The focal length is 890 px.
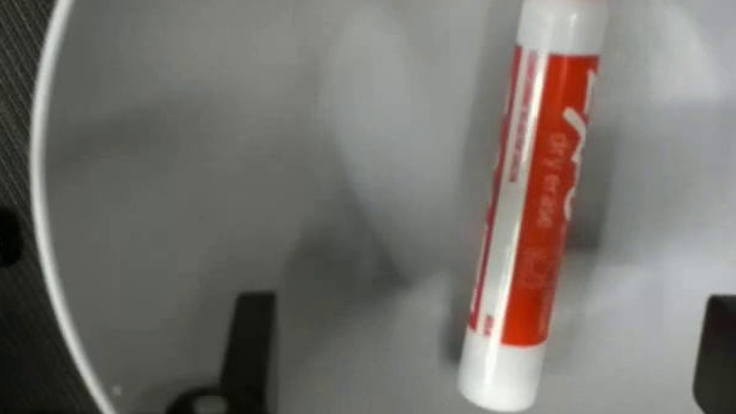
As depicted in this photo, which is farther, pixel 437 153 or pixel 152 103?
pixel 437 153

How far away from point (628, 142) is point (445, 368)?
0.227ft

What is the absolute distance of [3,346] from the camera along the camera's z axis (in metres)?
1.080

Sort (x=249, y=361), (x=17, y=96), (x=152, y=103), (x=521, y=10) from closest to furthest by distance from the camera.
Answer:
1. (x=249, y=361)
2. (x=152, y=103)
3. (x=521, y=10)
4. (x=17, y=96)

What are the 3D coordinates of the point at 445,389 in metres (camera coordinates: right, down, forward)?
(0.019, 0.045, 0.219)

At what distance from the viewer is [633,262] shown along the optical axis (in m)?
0.214

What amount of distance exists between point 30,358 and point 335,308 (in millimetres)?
977

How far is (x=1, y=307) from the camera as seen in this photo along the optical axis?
1.059 meters

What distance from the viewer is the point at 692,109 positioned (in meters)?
0.201

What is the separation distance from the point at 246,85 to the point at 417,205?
5.3cm

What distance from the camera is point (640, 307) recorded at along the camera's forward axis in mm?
215

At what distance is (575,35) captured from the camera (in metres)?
0.179

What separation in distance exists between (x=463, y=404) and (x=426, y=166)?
0.193 ft

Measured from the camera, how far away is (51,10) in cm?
92.6

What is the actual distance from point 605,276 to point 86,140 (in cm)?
12.6

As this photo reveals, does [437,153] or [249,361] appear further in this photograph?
[437,153]

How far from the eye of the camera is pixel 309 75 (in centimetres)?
19.9

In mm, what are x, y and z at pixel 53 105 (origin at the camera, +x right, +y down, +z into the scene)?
(-52, -17, 144)

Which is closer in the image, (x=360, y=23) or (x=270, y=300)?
(x=270, y=300)

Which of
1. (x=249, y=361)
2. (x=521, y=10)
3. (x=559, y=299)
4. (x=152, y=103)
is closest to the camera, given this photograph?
(x=249, y=361)

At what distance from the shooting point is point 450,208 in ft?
0.704

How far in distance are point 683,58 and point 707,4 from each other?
13 millimetres

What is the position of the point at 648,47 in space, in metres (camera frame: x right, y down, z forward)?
(0.060, -0.034, 0.197)
